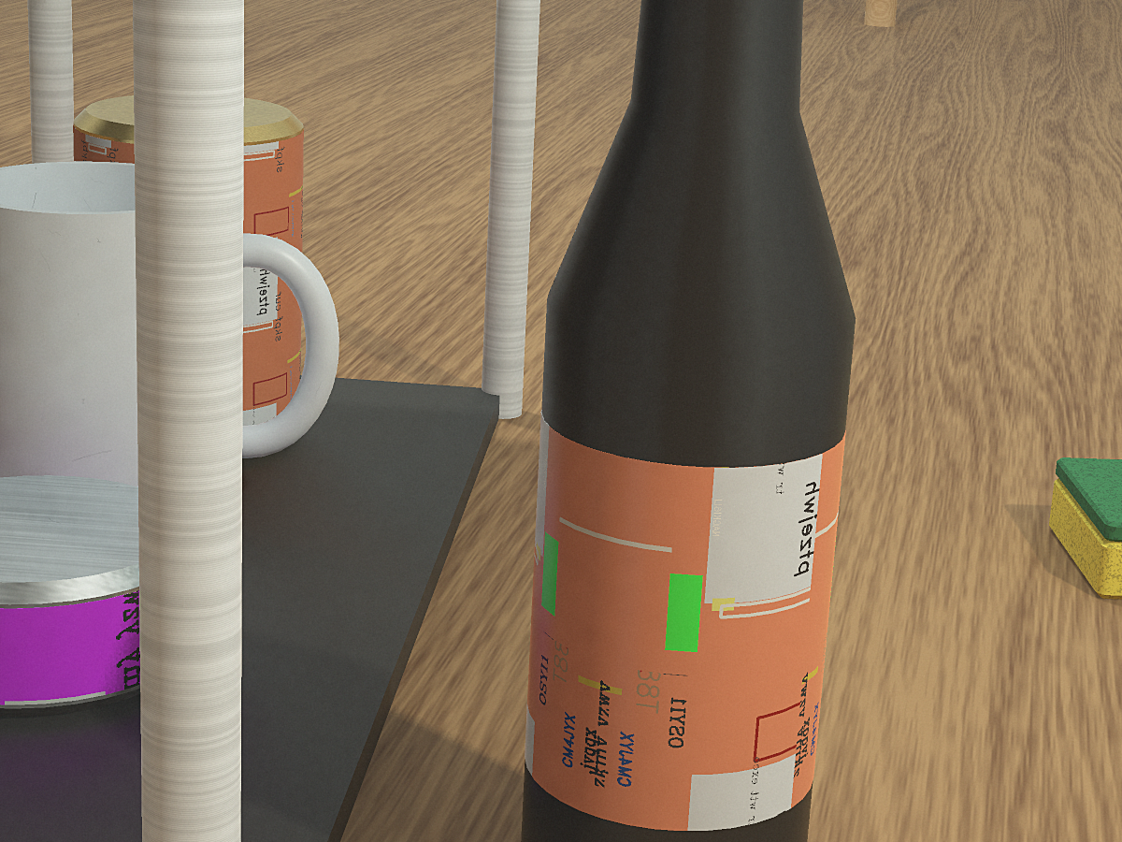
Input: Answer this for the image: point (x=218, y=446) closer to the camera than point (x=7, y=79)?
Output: Yes
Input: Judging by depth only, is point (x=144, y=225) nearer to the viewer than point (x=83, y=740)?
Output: Yes
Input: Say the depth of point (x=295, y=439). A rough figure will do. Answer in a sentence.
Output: The estimated depth of point (x=295, y=439) from the camera is 66 centimeters.
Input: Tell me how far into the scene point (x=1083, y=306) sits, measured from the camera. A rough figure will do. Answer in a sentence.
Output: From where the picture was taken, point (x=1083, y=306) is about 101 centimeters away.
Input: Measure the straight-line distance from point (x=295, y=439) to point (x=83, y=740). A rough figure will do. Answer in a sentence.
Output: The real-world distance between point (x=295, y=439) and point (x=83, y=740) is approximately 16 centimeters.
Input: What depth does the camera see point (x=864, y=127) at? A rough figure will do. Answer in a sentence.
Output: From the lens, point (x=864, y=127) is about 145 centimeters away.
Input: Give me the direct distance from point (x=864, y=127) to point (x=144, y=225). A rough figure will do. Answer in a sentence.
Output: distance from point (x=864, y=127) to point (x=144, y=225) is roughly 118 centimeters
